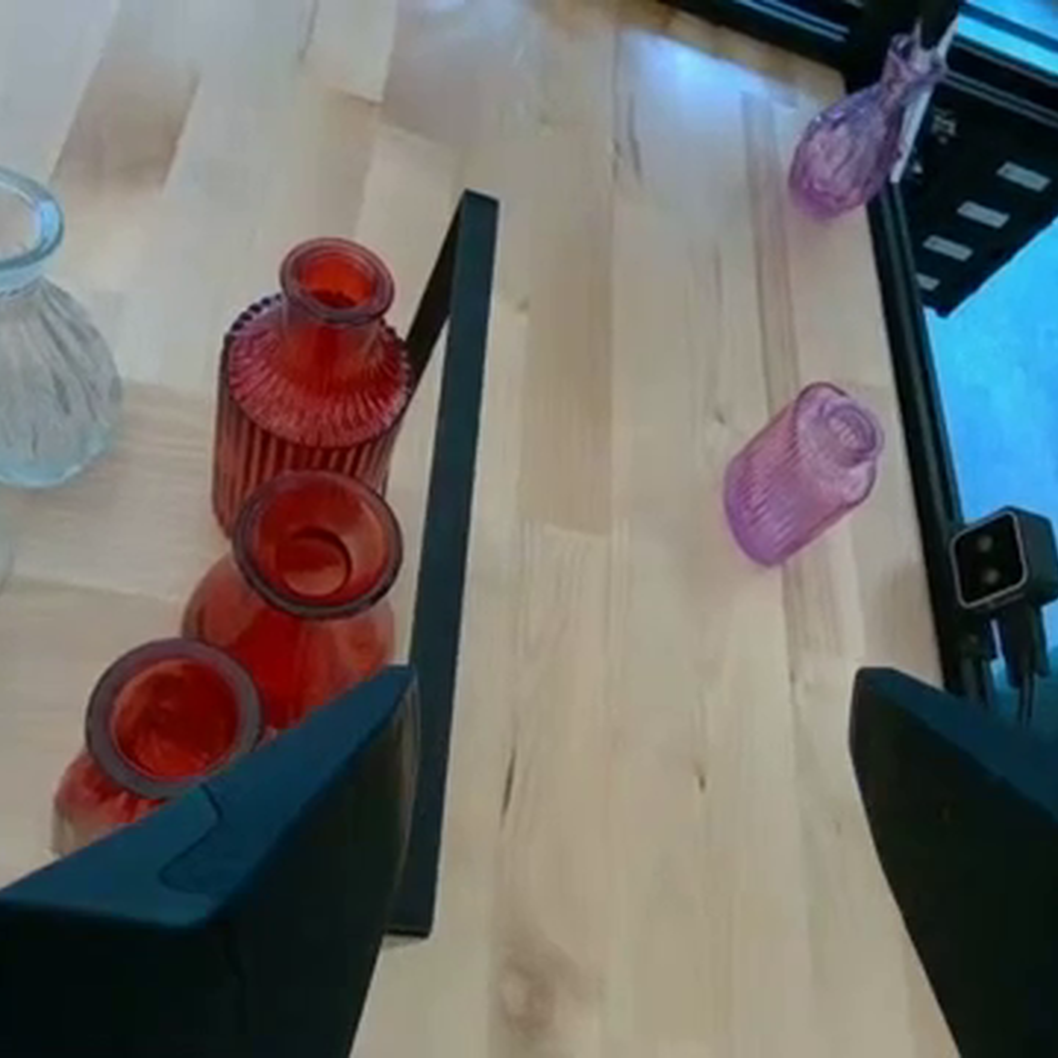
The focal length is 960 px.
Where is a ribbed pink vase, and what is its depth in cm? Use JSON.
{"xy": [800, 474], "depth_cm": 43.4}
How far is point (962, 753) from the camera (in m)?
0.082
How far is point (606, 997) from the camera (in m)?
0.362
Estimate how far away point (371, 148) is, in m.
0.513
